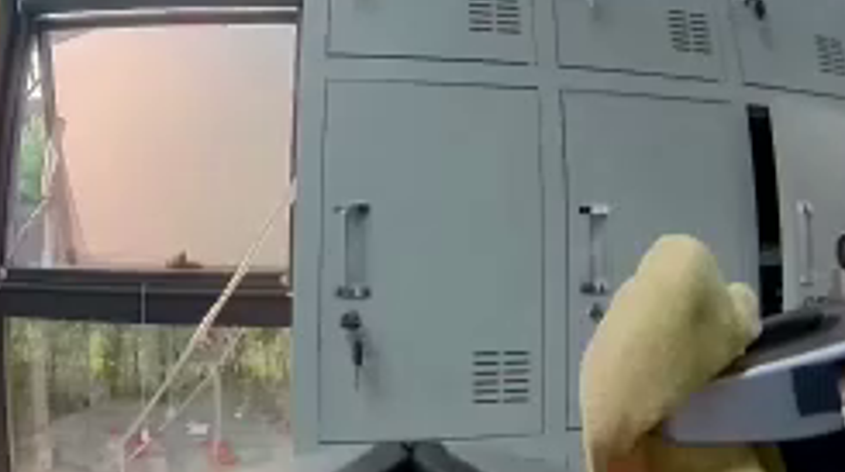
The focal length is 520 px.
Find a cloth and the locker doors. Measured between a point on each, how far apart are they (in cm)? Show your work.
Cloth: at (684, 349), depth ≈ 15.8 cm
Locker doors: at (439, 194), depth ≈ 60.1 cm
Gap in the image plane ≈ 6.7 cm
Depth gap = 60.1 − 15.8 = 44.3 cm
Straight-line distance = √(gap in the image plane² + depth gap²) = √(6.7² + 44.3²) = 44.8 cm
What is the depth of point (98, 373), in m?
1.29
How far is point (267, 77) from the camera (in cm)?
138.9
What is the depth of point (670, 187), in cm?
62.6
